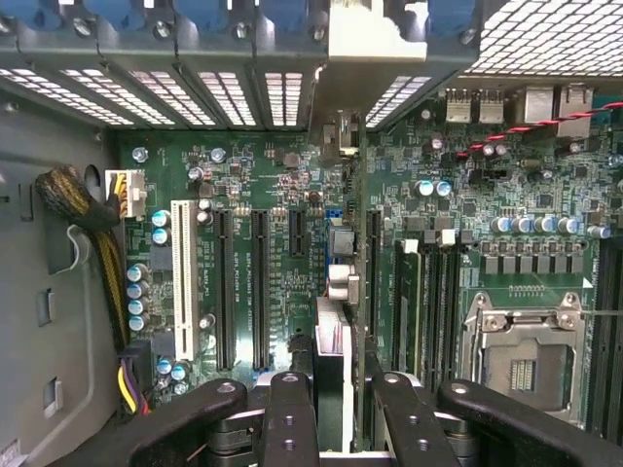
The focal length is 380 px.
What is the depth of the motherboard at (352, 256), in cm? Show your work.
Real size ≈ 27.4 cm
Edges: (125, 245), (597, 268)
Apparent size = √((597 − 125)² + (268 − 245)²) = 473 px
Distance = focal length × real size ÷ apparent size = 380 × 27.4 ÷ 473 = 22.0 cm
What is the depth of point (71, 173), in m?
0.144
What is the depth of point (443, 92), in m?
0.188
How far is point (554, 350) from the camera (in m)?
0.228
